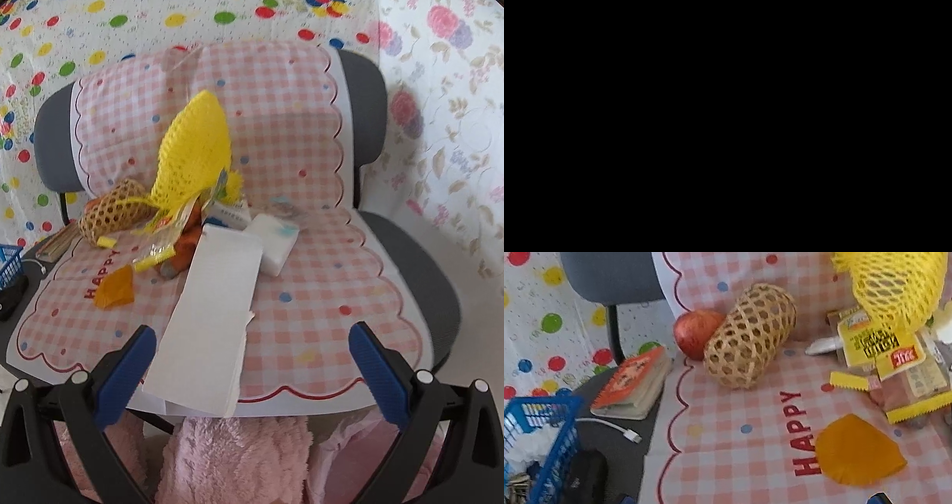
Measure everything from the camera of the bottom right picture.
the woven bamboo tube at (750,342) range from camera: 29 centimeters
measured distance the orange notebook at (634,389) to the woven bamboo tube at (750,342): 14 centimeters
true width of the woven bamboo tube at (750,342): 7 centimeters
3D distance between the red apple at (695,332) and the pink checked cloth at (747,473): 21 centimeters
